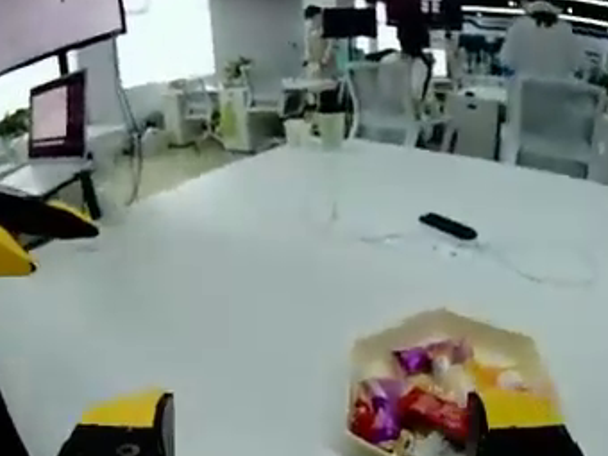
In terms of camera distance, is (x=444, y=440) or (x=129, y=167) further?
(x=129, y=167)

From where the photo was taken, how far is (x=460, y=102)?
8.125 feet

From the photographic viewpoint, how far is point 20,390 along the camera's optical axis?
33.3 centimetres

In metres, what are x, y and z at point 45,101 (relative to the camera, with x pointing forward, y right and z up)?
(0.855, -0.745, 0.356)

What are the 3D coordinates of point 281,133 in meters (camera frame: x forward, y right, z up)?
(4.175, -0.256, 1.067)

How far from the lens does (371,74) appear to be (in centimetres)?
212.1

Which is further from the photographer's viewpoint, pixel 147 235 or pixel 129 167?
pixel 129 167

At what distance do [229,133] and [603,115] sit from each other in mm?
3682

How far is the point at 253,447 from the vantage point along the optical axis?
297 millimetres

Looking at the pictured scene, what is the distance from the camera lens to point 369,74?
212.8 cm

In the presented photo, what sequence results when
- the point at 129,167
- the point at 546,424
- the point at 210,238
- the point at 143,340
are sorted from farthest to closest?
the point at 129,167 → the point at 210,238 → the point at 143,340 → the point at 546,424

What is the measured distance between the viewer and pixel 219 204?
2.691 feet

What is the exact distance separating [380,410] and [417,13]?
114.67 inches

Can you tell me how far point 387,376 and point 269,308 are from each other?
0.187 m

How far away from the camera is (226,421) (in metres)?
0.324

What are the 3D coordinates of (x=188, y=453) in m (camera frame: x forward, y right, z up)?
(0.289, -0.107, -0.205)

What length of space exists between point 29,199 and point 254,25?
6220mm

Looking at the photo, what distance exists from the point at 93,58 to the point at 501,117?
453.0cm

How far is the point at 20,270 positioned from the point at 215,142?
4.742m

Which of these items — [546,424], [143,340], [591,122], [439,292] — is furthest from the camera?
[591,122]

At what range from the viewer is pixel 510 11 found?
456.7 centimetres

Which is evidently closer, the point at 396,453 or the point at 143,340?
the point at 396,453

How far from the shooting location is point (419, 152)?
1.117 metres
